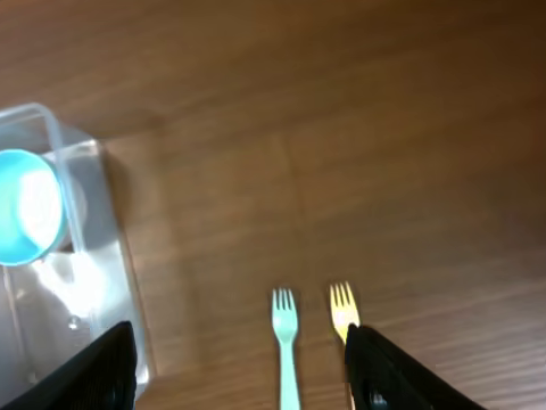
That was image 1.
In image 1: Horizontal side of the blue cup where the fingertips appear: right
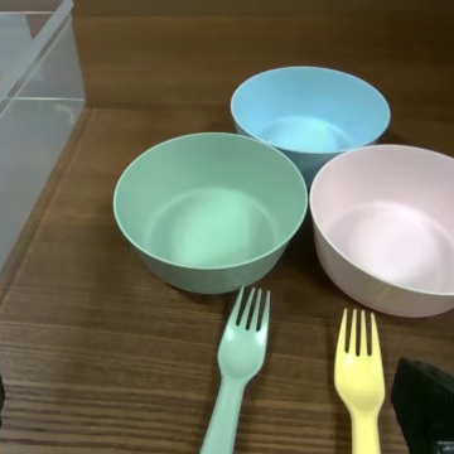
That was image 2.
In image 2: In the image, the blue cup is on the right.
